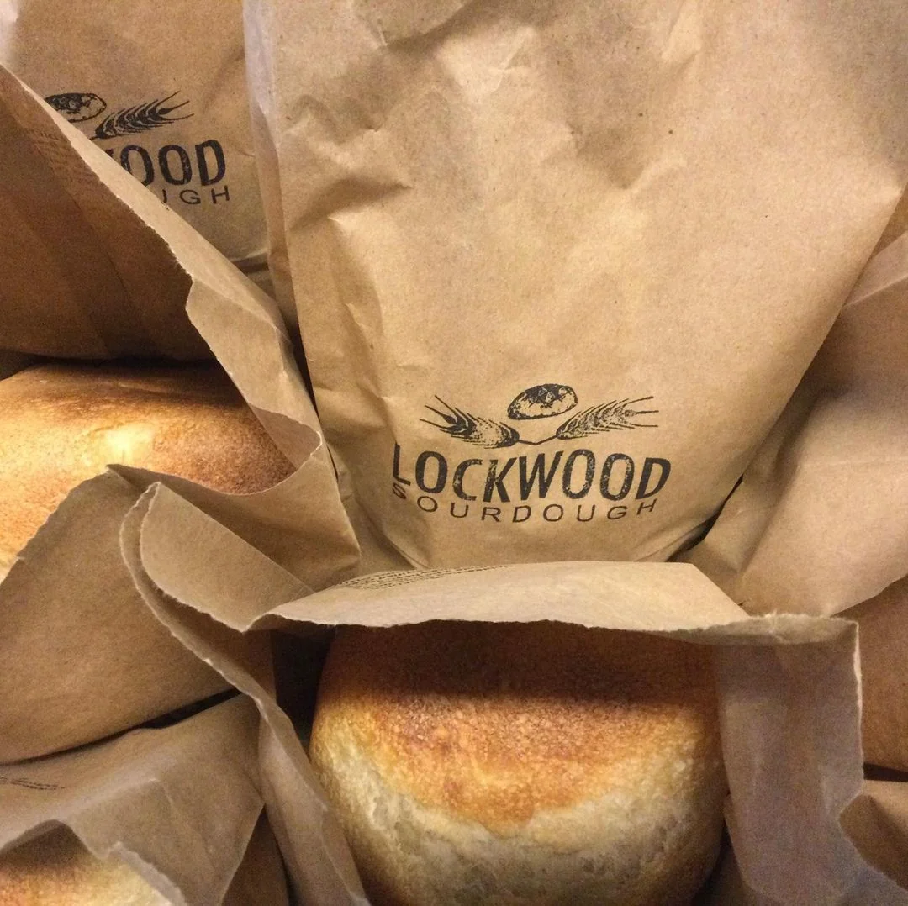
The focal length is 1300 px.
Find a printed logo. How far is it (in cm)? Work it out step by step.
Location: (535, 474)
Opposite edges: (393, 468), (666, 457)
Apparent span = √((666 − 393)² + (468 − 457)²) = 273 px
Actual span ≈ 8.7 cm
Depth = focal length × actual span / apparent span = 1300 × 8.7 / 273 = 41.4 cm
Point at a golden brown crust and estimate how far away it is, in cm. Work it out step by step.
Location: (513, 710)
Opposite edges: (319, 710), (712, 710)
Apparent span = 712 − 319 = 393 px
Actual span ≈ 12.1 cm
Depth = focal length × actual span / apparent span = 1300 × 12.1 / 393 = 40.0 cm
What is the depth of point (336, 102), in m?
0.362
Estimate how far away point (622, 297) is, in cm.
38.6
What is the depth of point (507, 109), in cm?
35.9
